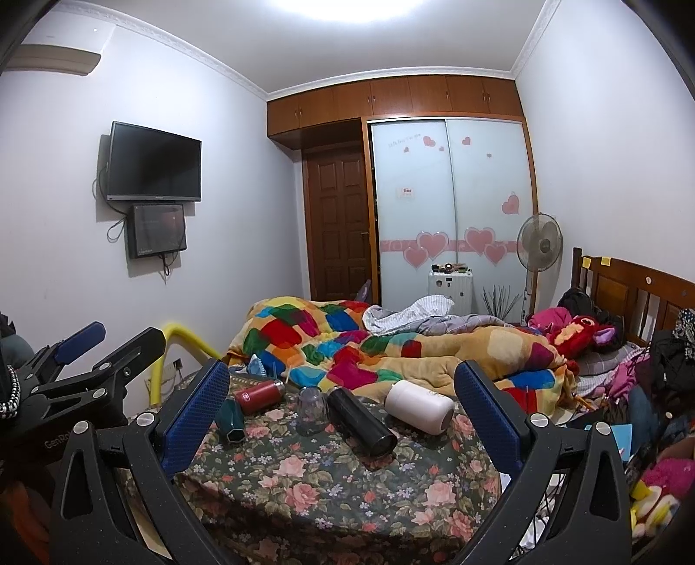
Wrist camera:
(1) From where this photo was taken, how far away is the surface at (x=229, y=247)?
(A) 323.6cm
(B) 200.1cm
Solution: (B)
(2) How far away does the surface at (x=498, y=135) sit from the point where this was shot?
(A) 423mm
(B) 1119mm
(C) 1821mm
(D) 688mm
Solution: (C)
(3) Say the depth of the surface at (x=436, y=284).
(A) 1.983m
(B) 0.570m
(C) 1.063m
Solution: (A)
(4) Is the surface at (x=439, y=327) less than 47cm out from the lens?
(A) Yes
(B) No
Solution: (B)
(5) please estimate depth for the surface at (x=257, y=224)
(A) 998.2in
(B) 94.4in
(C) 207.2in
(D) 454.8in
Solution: (B)
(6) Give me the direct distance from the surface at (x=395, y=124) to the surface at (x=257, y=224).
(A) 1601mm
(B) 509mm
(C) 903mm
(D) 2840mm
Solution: (A)
